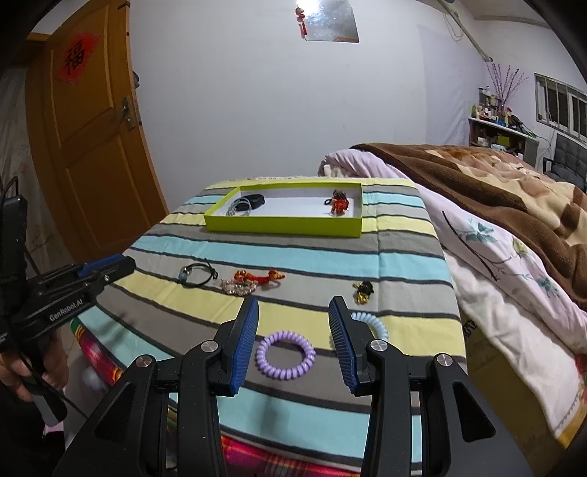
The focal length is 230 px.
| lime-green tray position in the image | (281, 224) |
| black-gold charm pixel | (362, 290) |
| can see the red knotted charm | YES |
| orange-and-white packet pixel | no orange-and-white packet in this image |
